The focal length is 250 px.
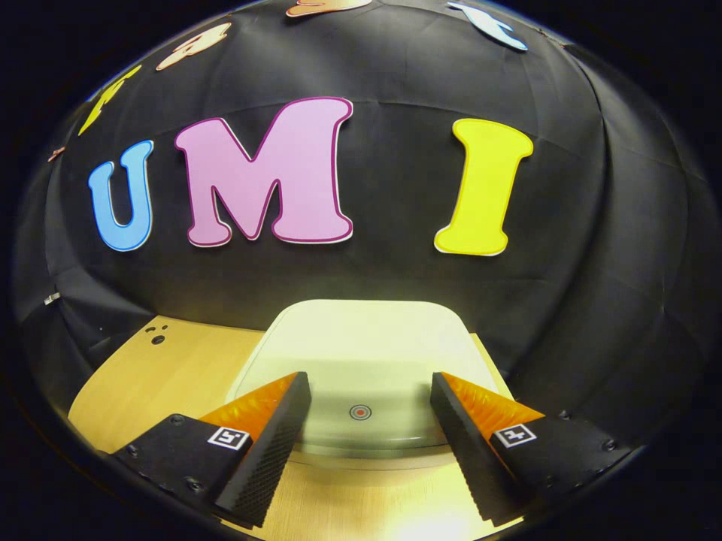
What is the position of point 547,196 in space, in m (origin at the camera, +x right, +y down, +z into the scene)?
(0.379, -0.178, 0.360)

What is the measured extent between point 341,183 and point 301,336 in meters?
0.29

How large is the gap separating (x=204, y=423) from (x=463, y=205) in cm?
46.0

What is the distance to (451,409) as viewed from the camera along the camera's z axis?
97 millimetres

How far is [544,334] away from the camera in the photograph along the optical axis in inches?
20.49

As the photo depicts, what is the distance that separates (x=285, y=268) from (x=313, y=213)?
148mm

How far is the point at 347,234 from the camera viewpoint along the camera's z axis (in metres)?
0.43

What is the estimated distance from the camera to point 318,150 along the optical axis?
0.34m

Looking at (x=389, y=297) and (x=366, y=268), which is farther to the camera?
(x=389, y=297)

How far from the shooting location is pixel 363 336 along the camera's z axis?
229mm

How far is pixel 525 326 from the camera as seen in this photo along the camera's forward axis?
0.54 meters

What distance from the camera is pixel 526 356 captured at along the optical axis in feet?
1.89

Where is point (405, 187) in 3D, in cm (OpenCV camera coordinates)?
(7.5, -16.1, 38.1)

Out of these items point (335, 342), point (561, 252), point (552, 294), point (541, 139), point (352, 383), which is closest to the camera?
point (352, 383)

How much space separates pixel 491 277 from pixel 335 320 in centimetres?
38.7

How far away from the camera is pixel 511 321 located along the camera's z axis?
54.5cm

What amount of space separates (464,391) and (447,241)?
0.37m

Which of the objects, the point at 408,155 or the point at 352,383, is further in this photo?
the point at 408,155

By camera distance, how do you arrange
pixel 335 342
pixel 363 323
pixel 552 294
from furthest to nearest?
pixel 552 294
pixel 363 323
pixel 335 342

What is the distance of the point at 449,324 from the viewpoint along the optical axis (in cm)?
24.6

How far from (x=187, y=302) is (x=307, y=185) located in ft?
1.77

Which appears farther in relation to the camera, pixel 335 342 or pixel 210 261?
pixel 210 261

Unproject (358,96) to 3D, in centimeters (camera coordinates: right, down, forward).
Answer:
(-0.7, -32.3, 29.3)
